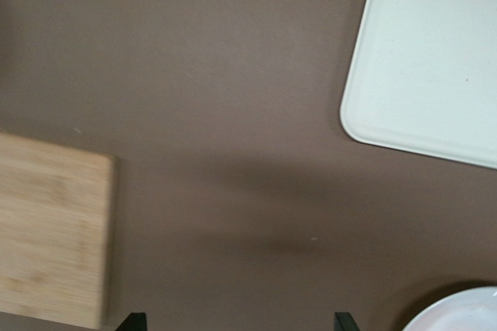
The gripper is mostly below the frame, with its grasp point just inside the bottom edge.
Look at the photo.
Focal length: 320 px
the cutting board @ <54, 188> fingertip range = 324 mm
left/right shift for the white plate @ <483, 315> = 300 mm to the right
